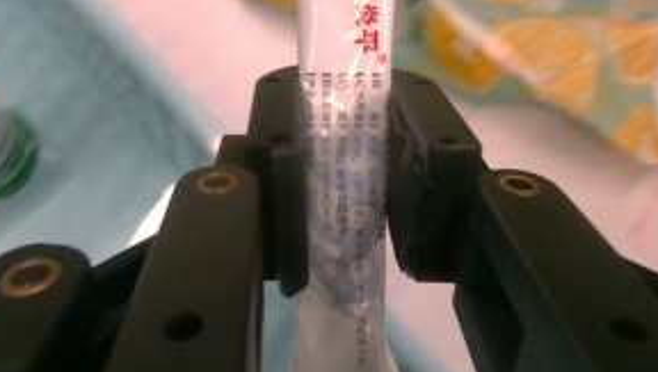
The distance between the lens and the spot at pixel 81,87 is 0.21 m.
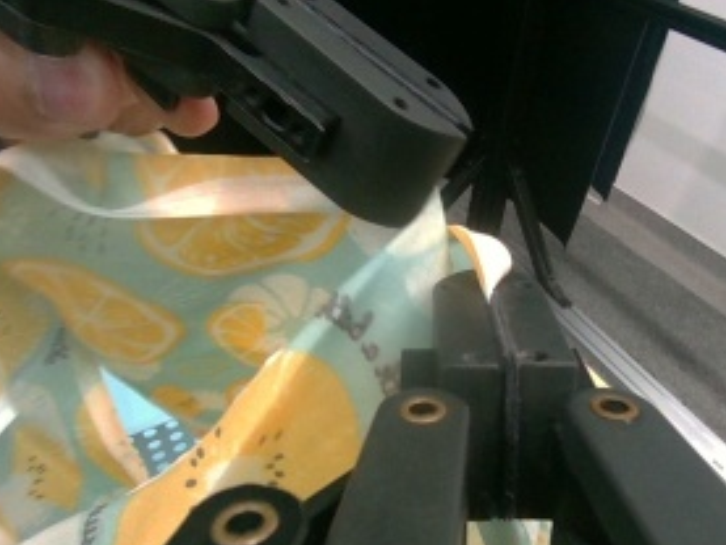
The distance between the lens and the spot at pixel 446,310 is 0.09 m.
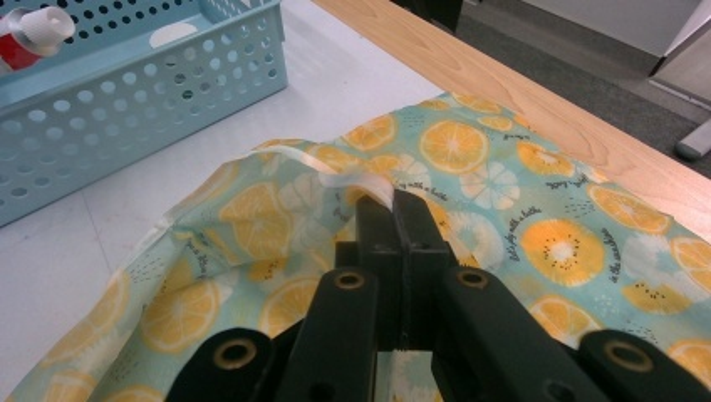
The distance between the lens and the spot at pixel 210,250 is 0.22 m.
